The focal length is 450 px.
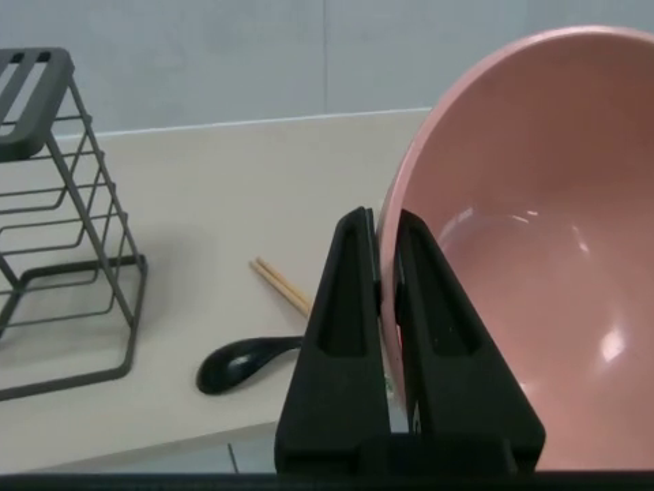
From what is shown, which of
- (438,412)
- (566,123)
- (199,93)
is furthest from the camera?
(199,93)

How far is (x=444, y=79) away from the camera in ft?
2.79

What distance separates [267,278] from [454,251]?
0.31 metres

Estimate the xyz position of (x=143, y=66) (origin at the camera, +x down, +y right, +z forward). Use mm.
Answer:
(-289, -295, 744)

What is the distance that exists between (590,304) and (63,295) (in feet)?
1.51

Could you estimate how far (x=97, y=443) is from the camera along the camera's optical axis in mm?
325

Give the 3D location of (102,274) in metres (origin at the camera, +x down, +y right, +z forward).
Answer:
(0.031, -0.232, 0.477)

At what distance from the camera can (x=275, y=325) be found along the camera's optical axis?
0.41m

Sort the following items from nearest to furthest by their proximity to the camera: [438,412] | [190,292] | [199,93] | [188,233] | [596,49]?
[438,412], [596,49], [190,292], [188,233], [199,93]

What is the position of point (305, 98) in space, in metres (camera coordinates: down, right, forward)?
(-0.265, -0.038, 0.822)

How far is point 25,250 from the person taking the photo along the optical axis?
51.5 cm

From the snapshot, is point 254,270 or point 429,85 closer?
point 254,270

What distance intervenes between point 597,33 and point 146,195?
589 mm

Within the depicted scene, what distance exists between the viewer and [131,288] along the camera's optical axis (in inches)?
17.80

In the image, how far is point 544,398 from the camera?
0.497 feet

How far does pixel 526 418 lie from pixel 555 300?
113 mm

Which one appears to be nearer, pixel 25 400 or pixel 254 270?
pixel 25 400

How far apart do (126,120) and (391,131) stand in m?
0.45

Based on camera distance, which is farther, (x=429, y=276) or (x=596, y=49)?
(x=596, y=49)

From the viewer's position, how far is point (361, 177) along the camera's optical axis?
2.095 feet

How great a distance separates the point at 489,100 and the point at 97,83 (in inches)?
30.68

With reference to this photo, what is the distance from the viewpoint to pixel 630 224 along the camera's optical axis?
157mm

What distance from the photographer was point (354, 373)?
0.233 feet
